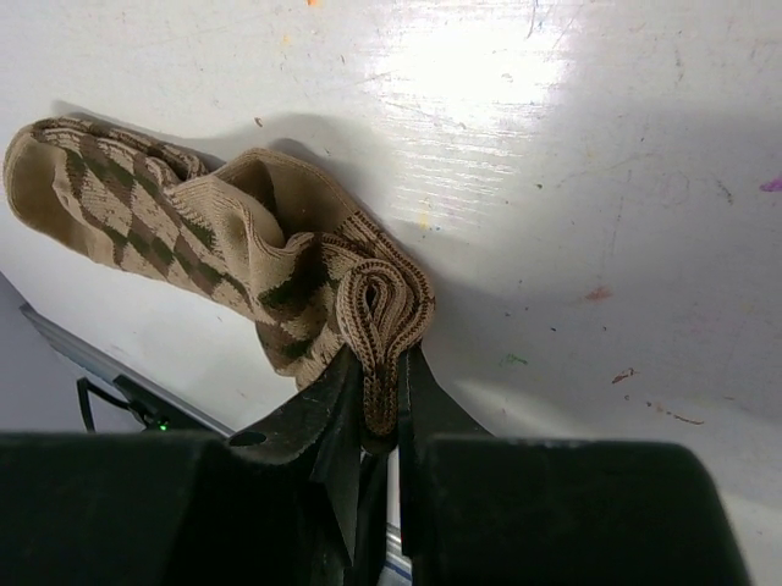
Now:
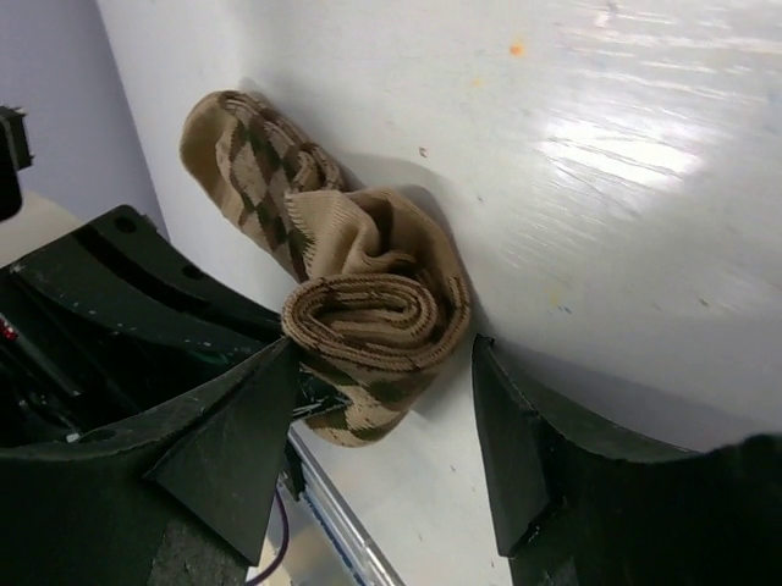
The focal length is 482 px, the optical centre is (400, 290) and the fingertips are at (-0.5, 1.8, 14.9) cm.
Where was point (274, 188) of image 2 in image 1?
[139, 208]
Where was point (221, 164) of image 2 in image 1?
[68, 205]
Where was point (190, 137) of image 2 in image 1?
[17, 188]
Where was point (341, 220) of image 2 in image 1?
[221, 210]
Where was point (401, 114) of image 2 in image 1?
[224, 90]
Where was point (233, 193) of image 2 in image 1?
[96, 232]
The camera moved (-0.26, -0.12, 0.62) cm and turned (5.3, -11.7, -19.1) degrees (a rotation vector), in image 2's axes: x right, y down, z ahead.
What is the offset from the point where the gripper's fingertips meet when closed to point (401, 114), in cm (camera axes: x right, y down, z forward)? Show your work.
In image 1: (224, 90)
Lens distortion: small
With the camera's turn undone = (224, 90) rotated by (-5.3, 11.7, 19.1) degrees = (393, 119)
Shift in x = 393 - 401 = -8 px, too small to triangulate
Depth: about 14.1 cm
Right of the camera = (x - centre x) * depth / focal length = (401 - 400) * 14.1 / 482 = 0.0 cm
Down from the camera = (y - centre y) * depth / focal length = (114 - 290) * 14.1 / 482 = -5.1 cm
From the fingertips = (right, down, depth) - fingertips = (0.0, -5.1, 14.1) - (-0.5, 1.8, 14.9) = (0.5, -6.9, -0.8) cm
If I closed now, would that point be between the fingertips? no
